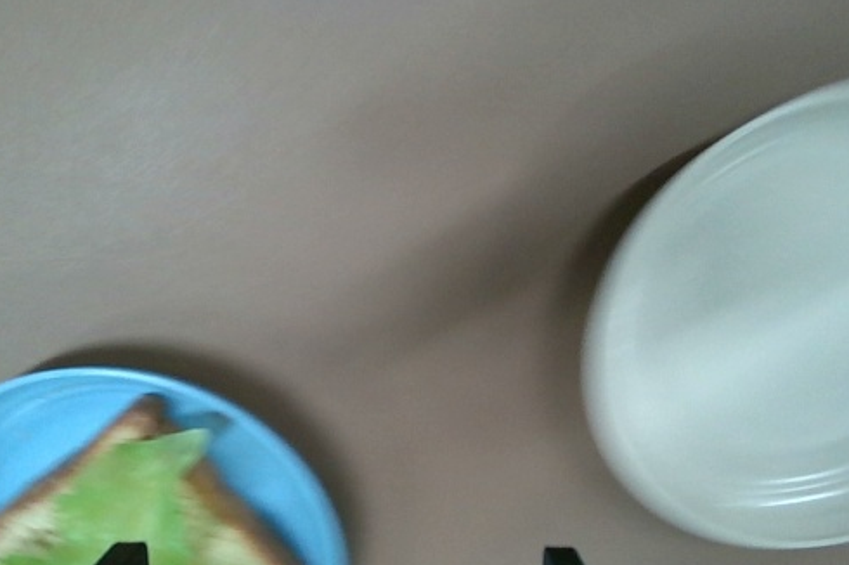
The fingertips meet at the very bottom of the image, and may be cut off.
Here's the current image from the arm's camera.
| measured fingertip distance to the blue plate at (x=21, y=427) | 200 millimetres |
